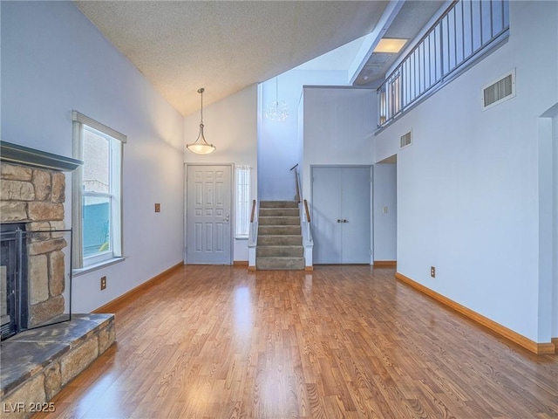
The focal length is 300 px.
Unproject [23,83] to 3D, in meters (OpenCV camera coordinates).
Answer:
(-1.88, -0.92, 2.21)

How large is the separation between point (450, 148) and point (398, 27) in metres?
2.40

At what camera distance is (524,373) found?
2.05 meters

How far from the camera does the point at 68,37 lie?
106 inches

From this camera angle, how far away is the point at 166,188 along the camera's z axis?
5.25m

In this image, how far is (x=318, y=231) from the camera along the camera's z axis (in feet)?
20.2

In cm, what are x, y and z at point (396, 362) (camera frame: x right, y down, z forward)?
(86, 112, 220)

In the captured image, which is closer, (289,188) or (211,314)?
(211,314)

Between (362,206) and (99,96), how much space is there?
4799mm

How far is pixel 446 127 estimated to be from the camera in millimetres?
3564

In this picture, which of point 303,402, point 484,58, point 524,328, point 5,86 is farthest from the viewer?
point 484,58

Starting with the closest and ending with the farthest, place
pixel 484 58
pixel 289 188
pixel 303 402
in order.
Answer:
pixel 303 402
pixel 484 58
pixel 289 188

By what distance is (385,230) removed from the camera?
19.8 ft

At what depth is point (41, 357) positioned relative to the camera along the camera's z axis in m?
1.73

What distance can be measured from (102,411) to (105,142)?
2827mm

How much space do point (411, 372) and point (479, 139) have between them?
2.34 meters

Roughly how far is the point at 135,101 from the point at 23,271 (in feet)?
8.78

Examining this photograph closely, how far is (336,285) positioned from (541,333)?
2.46m

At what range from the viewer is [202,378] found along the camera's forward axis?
6.54 ft

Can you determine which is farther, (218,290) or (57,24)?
(218,290)

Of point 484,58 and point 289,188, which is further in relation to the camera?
point 289,188

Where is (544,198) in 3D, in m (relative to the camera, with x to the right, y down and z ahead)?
(2.06, -0.08, 2.34)

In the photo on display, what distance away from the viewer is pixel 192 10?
3334 millimetres
